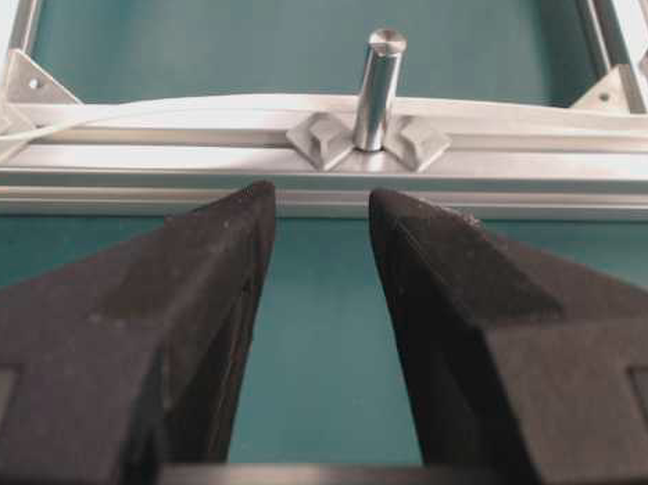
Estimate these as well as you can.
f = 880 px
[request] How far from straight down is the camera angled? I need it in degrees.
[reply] 30
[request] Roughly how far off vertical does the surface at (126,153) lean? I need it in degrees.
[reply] 69
